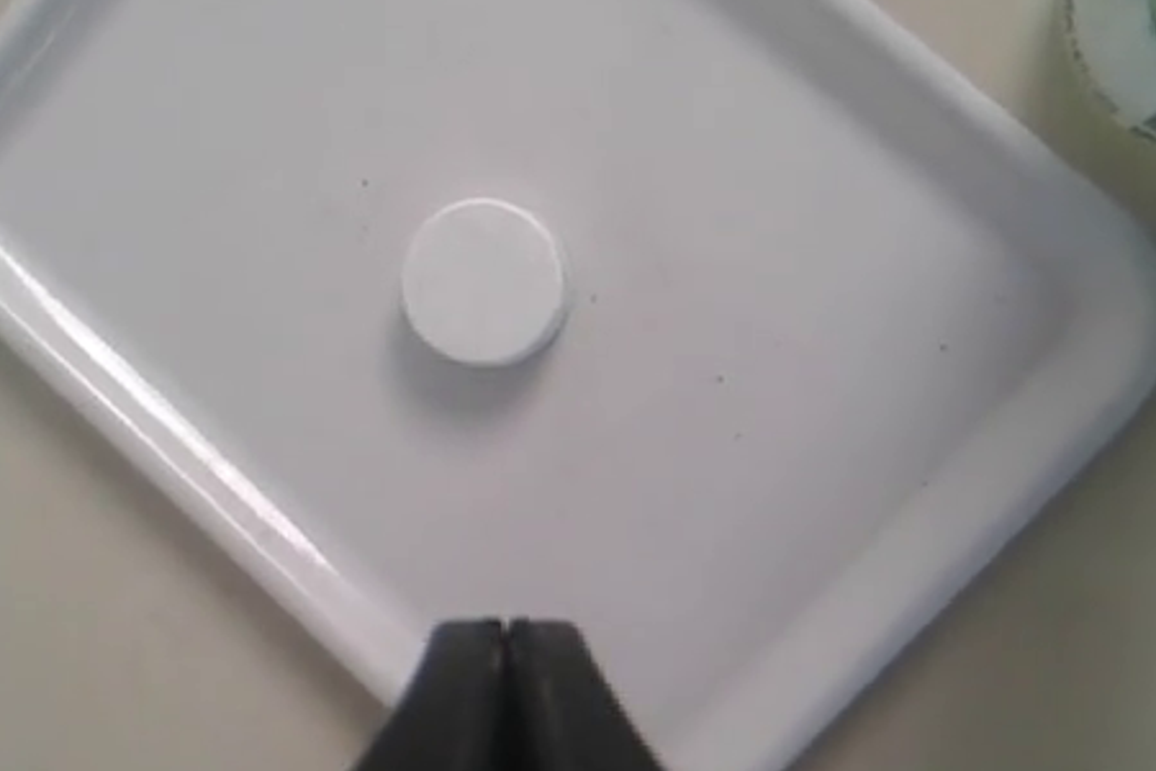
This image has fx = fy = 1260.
What's the range from the camera to the white tray? Reply in plain English.
Answer:
I'd say 29.3 cm.
Hey, how wide's the white bottle cap? Reply in plain English.
Answer:
The white bottle cap: about 3.9 cm.
How far does the camera sit from the white bottle cap? Reply in plain English.
Answer:
The white bottle cap sits about 29.8 cm away.
